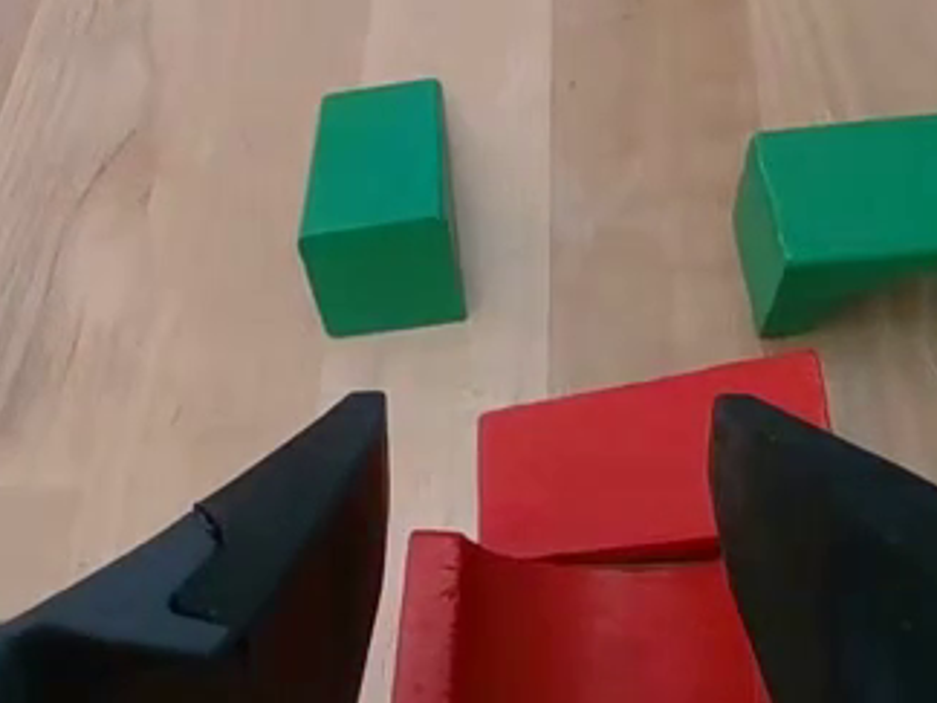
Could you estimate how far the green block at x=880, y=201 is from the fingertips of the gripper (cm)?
9.2 centimetres.
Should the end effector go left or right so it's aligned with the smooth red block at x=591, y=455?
Right.
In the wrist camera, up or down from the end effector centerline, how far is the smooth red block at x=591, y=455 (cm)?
Down 3.0 centimetres.
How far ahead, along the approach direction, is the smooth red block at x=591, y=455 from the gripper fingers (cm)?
5.1 centimetres.
